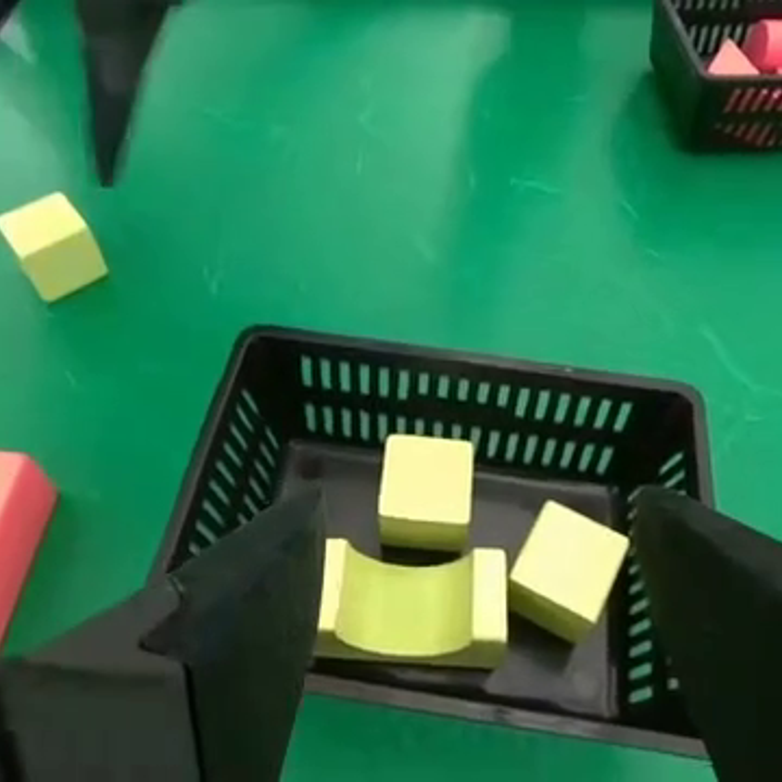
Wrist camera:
Turn the photo upside down with a half-turn. Is the pale yellow bar block at column 405, row 615 then to the right or left of the pale yellow cube at column 44, row 226? Answer in JSON.
=> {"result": "left"}
If the arm swaps the places of the pale yellow cube at column 44, row 226 and the pale yellow bar block at column 405, row 615, which way does the pale yellow bar block at column 405, row 615 travel in the image, right or left? Answer in JSON.
=> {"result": "left"}
